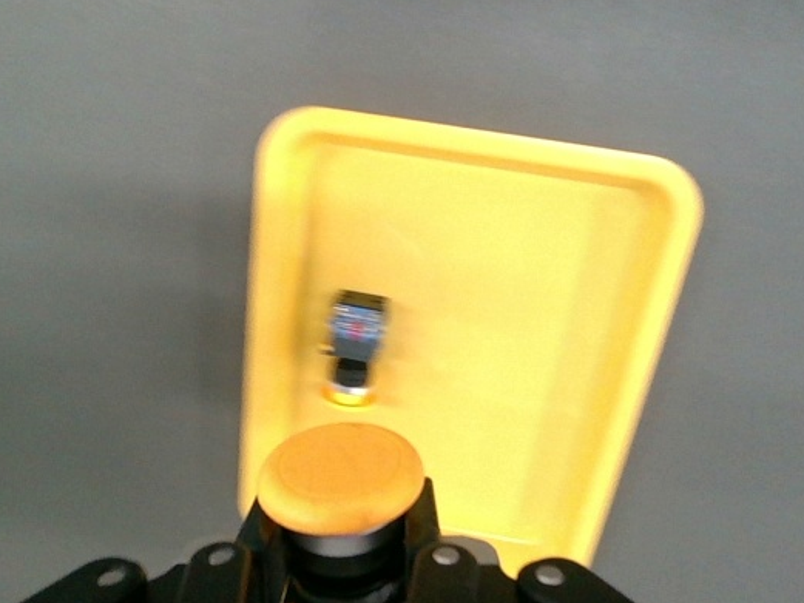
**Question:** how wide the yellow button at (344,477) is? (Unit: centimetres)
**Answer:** Around 3.7 cm, I'd say.

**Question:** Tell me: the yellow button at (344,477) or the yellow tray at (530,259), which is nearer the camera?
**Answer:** The yellow button, it seems.

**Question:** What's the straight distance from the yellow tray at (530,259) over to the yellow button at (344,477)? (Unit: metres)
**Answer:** roughly 0.296 m

